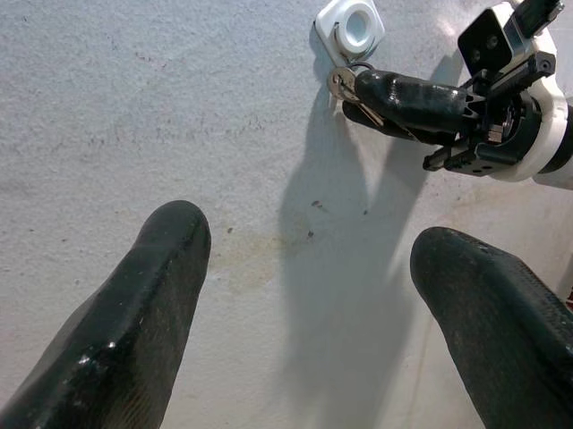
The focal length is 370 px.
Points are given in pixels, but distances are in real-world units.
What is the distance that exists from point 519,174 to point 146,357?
25.0 cm

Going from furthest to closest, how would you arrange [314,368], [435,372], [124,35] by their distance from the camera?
1. [435,372]
2. [314,368]
3. [124,35]

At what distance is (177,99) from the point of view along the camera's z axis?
0.653 ft

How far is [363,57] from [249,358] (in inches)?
9.86

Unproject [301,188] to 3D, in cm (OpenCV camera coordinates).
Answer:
(1.2, -1.9, 26.2)

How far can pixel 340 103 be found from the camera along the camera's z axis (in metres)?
0.246

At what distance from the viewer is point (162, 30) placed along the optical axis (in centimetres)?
18.3

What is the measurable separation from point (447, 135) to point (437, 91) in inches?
1.40

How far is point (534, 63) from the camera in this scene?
0.631ft

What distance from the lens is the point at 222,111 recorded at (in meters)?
0.213

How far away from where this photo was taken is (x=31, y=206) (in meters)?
0.187

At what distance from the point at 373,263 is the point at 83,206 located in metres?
0.240

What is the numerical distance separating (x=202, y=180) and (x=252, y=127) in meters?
0.045

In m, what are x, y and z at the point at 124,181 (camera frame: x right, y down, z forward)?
(-0.090, -0.018, 0.203)

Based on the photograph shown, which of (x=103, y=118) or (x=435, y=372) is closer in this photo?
(x=103, y=118)

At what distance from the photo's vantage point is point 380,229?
31.9 cm

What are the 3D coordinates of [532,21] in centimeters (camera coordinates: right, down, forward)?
(15.1, -11.7, 21.5)

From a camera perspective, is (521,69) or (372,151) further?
(372,151)

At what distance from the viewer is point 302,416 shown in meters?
0.374

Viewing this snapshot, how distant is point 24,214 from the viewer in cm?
18.7

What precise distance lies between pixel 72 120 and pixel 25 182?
40 mm

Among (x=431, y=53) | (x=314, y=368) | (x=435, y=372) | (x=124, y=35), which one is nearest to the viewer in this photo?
(x=124, y=35)
